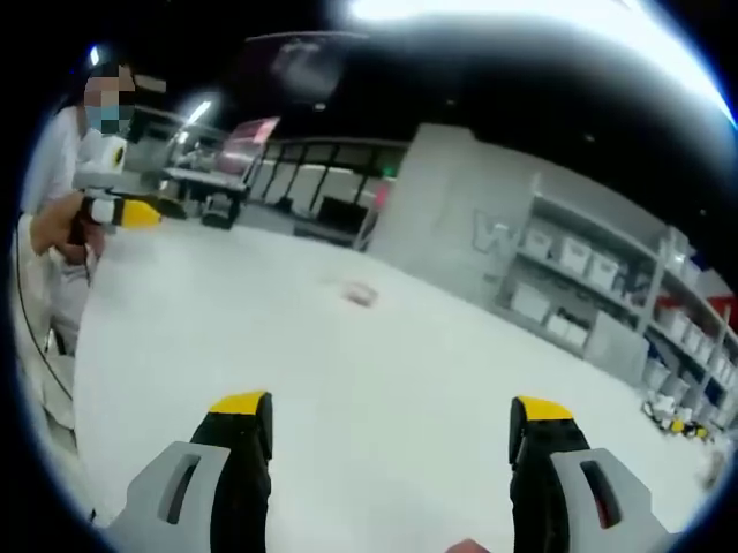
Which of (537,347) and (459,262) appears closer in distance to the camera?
(537,347)

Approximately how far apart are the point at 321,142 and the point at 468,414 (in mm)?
5250

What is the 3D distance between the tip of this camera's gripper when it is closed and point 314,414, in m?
0.074

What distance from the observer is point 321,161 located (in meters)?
4.255

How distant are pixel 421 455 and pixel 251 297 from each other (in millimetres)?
267

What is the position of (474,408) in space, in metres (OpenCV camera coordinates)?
(0.102, 0.136, 0.232)

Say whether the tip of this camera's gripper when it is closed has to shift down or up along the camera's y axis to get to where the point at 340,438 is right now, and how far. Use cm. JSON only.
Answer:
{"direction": "down", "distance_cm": 4.7}

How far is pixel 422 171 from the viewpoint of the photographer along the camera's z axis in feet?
9.666

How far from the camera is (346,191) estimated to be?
4.081 meters

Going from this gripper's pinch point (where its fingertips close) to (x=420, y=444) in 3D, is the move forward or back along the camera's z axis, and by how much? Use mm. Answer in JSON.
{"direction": "forward", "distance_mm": 30}

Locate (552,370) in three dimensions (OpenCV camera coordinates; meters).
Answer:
(0.447, 0.222, 0.499)

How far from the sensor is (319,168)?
13.978 feet

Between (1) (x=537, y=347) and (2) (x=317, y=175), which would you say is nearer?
(1) (x=537, y=347)

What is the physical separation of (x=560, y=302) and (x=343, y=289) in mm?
2859

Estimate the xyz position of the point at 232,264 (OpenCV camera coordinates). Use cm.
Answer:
(-25.8, -3.7, 36.3)

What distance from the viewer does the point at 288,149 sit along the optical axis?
4.510 meters

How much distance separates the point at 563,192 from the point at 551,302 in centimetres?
139.0

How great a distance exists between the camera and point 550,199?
1805 mm

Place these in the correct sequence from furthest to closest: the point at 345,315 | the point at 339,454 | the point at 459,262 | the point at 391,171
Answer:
1. the point at 391,171
2. the point at 459,262
3. the point at 345,315
4. the point at 339,454

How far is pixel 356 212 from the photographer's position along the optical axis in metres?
3.285

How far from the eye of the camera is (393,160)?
3708 mm

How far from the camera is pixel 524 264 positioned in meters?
2.535

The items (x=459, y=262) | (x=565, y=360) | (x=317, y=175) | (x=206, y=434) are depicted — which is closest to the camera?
(x=206, y=434)

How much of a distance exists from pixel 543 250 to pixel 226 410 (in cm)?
254.1

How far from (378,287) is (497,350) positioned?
34.8 cm

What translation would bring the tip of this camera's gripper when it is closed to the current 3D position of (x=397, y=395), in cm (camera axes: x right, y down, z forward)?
(0.3, 4.9, 8.8)

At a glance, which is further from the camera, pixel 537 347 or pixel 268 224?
pixel 268 224
